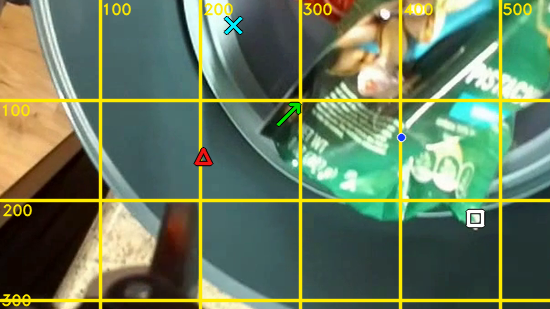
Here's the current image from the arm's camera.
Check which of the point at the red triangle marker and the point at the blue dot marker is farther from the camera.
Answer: point at the red triangle marker
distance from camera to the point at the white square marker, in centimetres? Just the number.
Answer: 29.5
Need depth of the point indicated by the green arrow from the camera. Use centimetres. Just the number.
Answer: 28.3
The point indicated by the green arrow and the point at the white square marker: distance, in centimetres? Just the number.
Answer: 9.3
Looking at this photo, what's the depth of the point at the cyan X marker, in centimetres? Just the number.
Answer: 31.6
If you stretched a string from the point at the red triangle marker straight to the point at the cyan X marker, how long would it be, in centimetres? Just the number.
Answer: 6.5
